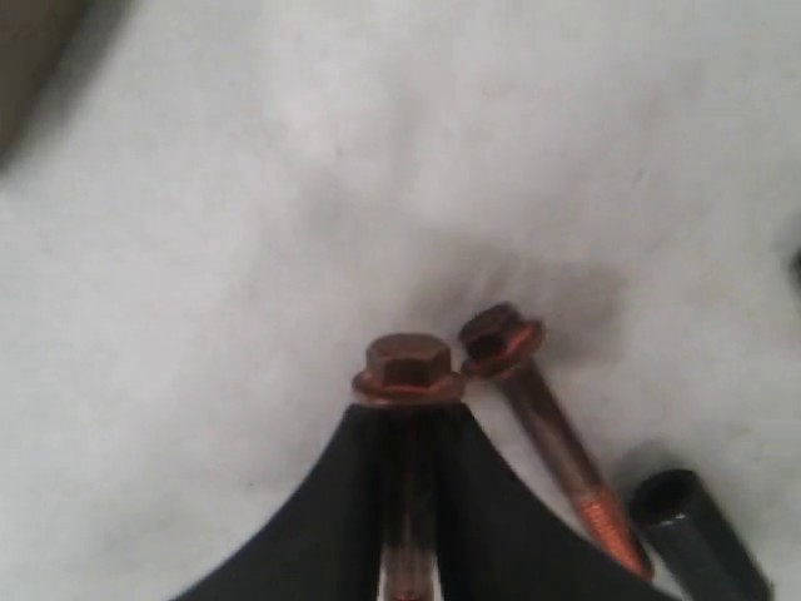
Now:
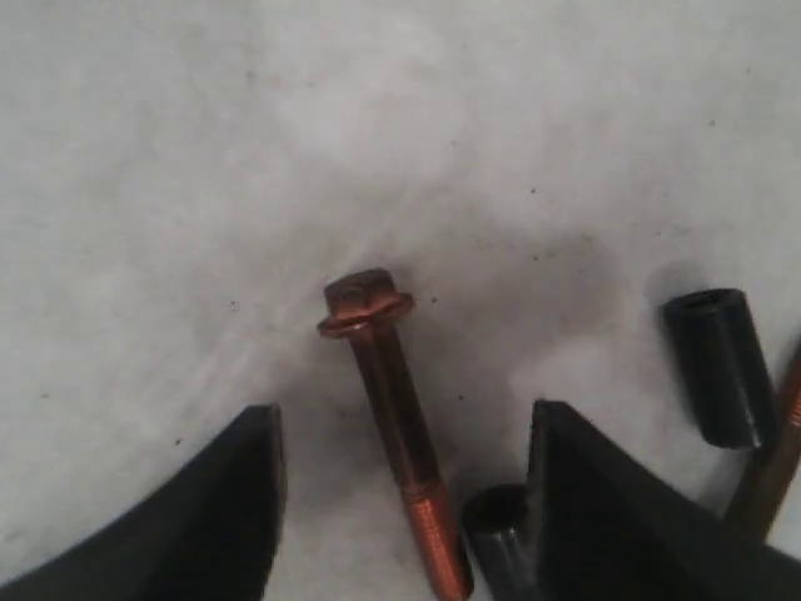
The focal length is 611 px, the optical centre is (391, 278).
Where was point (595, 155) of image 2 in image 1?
[734, 60]
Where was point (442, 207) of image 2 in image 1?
[565, 185]
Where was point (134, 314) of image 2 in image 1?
[284, 400]
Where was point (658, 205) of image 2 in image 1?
out of view
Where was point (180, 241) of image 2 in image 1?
[303, 314]
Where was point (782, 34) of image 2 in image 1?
out of view
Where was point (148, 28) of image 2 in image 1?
[201, 107]
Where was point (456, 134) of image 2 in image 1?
[558, 97]
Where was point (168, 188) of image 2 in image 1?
[274, 265]
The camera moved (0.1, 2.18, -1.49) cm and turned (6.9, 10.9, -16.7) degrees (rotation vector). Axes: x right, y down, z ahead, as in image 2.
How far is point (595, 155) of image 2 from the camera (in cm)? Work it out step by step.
Same point in image 1: (734, 60)
Lens distortion: small
With the camera's turn undone = (734, 60) rotated by (-6.9, -10.9, 16.7) degrees = (621, 233)
Disparity in y = 233 - 155 = 78 px
Pixels from centre = 233 - 278 = -45 px
Depth = (focal length * move down - pixels from centre * move ahead) / disparity = (611 * 2.18 - (-45) * (-1.49)) / 78 = (1331.98 - 67.05) / 78 = 1264.93 / 78 = 16.2 cm
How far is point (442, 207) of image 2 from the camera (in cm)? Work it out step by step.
Same point in image 1: (565, 185)
Lens distortion: small
With the camera's turn undone = (565, 185) rotated by (-6.9, -10.9, 16.7) degrees = (453, 296)
Disparity in y = 296 - 207 = 89 px
Pixels from centre = 296 - 278 = 18 px
Depth = (focal length * move down - pixels from centre * move ahead) / disparity = (611 * 2.18 - 18 * (-1.49)) / 89 = (1331.98 - (-26.82)) / 89 = 1358.8 / 89 = 15.3 cm
